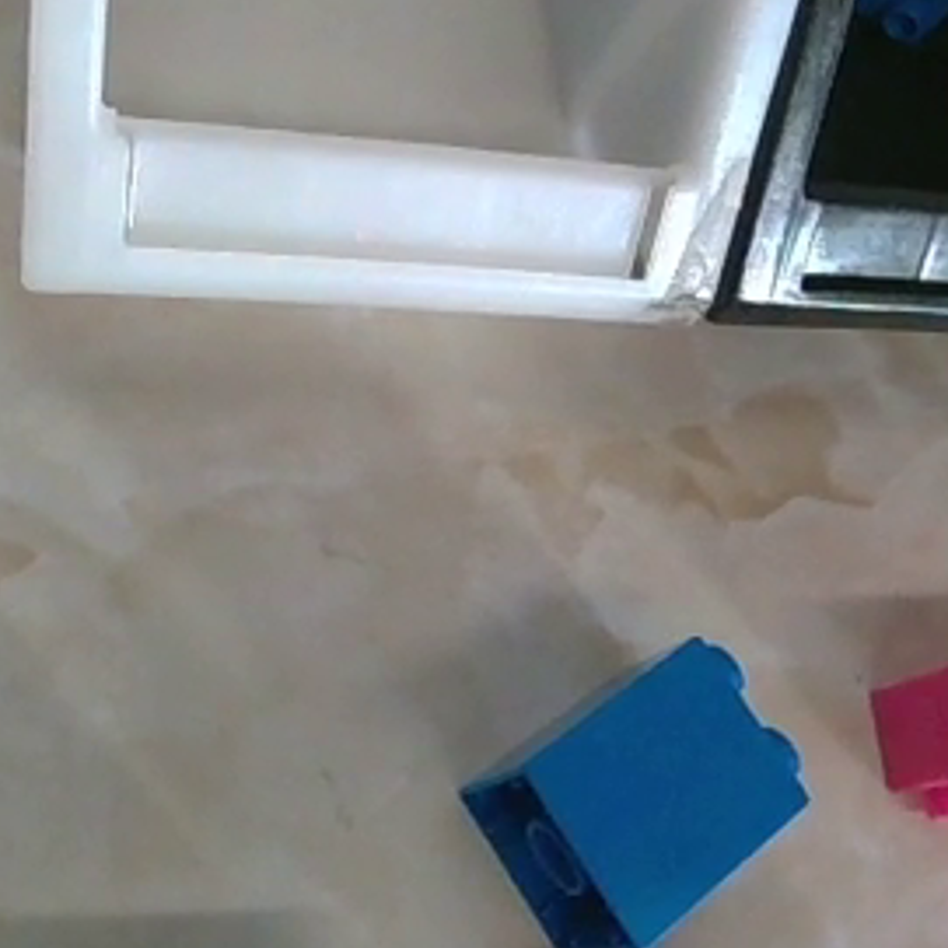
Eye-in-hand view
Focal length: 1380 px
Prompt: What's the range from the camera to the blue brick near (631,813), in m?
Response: Depth: 0.207 metres.

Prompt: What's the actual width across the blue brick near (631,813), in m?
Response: Somewhere near 0.032 metres.

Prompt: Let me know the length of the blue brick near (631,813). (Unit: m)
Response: I'd guess 0.048 metres.

